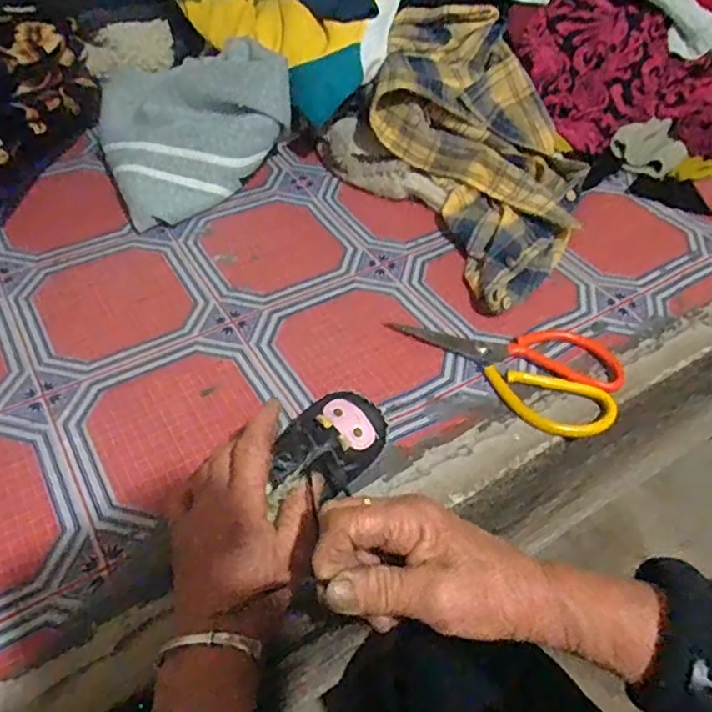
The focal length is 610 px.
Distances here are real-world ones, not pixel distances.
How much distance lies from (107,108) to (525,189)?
502 millimetres

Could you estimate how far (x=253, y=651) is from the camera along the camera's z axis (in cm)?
33.6

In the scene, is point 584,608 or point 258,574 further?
point 258,574

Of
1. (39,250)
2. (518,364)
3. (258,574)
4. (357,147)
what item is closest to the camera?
(258,574)

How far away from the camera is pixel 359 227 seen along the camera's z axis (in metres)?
0.662

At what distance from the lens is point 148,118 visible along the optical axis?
0.689 m

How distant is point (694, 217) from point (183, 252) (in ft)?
1.841

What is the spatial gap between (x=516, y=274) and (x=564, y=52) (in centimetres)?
36.3

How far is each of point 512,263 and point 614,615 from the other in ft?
1.151

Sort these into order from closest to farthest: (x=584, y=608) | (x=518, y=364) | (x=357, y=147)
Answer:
(x=584, y=608) < (x=518, y=364) < (x=357, y=147)

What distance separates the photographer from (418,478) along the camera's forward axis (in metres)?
0.450

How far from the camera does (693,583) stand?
0.320 meters

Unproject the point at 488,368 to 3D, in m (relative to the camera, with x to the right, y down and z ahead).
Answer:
(0.112, 0.010, 0.518)

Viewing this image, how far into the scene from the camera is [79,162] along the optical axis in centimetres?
71.8

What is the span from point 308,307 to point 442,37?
14.30 inches

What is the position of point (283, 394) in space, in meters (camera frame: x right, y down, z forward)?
(-0.060, 0.032, 0.496)

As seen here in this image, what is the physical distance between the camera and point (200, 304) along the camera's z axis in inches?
22.36

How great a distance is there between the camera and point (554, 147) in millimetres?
701

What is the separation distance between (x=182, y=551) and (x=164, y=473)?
0.078 metres

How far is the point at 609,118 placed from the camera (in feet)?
2.471

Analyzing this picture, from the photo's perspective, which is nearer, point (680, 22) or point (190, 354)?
point (190, 354)

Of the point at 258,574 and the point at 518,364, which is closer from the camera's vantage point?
the point at 258,574

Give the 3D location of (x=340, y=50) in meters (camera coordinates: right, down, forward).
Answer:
(-0.017, -0.335, 0.668)
